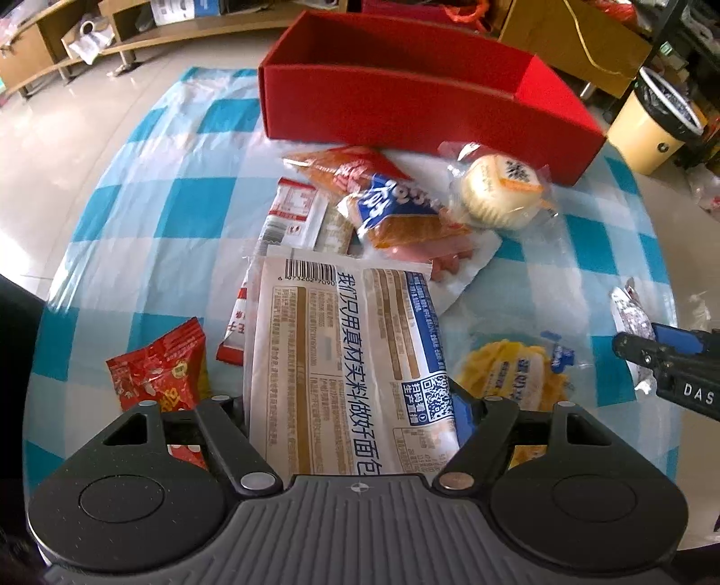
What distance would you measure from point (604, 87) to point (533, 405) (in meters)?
1.010

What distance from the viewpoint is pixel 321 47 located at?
11.83 inches

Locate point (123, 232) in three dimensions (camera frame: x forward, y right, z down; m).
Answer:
(0.208, -0.180, -0.055)

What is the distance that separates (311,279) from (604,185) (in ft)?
1.098

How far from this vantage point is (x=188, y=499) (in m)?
0.050

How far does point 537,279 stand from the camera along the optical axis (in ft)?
0.741

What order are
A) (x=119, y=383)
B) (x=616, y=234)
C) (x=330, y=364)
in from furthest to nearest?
(x=616, y=234), (x=119, y=383), (x=330, y=364)

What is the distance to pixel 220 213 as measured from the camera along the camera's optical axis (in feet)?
0.718

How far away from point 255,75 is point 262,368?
0.335 m

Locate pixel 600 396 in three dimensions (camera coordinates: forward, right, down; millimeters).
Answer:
(199, 183, 70)

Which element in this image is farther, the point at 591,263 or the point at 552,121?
the point at 591,263

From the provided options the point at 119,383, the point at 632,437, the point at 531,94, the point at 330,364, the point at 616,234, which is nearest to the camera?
the point at 330,364

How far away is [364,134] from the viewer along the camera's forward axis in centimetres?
24.0

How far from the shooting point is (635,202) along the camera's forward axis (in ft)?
0.903

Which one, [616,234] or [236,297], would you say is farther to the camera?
[616,234]

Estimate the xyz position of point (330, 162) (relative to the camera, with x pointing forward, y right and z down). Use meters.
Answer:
(0.208, -0.019, -0.093)

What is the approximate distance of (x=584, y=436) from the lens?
0.073m

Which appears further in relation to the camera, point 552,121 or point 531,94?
point 531,94

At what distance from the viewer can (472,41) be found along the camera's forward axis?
283 mm

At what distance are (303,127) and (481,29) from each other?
77.6cm

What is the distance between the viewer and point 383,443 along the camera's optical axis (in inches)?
4.84

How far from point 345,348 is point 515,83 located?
400 mm

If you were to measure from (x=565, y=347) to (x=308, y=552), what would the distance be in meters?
0.230
